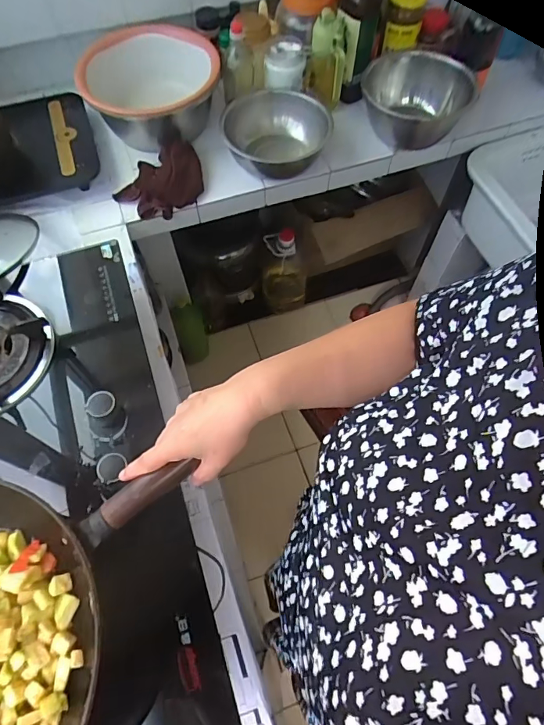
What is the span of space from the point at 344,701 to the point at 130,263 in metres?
0.79

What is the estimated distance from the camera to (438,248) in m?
1.30

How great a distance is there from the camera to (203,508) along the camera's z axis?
2.133ft

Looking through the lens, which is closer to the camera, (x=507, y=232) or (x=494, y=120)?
(x=494, y=120)

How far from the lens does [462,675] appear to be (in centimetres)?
20.7

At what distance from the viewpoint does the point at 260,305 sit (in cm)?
160.2

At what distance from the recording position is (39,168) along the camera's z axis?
997mm

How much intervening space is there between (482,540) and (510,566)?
0.068 feet

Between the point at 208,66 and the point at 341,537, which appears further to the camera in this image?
the point at 208,66

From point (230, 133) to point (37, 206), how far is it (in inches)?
17.25

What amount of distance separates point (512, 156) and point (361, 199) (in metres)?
0.45

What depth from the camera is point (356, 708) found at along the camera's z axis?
0.782 ft

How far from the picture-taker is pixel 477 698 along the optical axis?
19.7 centimetres

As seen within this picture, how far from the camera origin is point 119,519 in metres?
0.41

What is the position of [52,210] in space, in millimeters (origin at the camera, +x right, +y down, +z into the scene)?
(-459, -318, 937)

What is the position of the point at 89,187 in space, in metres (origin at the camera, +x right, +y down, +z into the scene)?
(-0.390, -0.375, 0.956)

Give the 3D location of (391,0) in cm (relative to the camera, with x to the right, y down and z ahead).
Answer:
(25.5, -77.1, 95.2)

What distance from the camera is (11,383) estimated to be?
0.65m

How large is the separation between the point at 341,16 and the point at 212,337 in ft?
3.26

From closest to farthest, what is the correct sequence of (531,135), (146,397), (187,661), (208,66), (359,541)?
1. (359,541)
2. (187,661)
3. (531,135)
4. (208,66)
5. (146,397)

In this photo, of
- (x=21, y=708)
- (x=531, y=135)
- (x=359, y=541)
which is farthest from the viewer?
(x=531, y=135)

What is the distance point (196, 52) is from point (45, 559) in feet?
3.73

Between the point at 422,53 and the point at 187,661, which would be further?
the point at 422,53
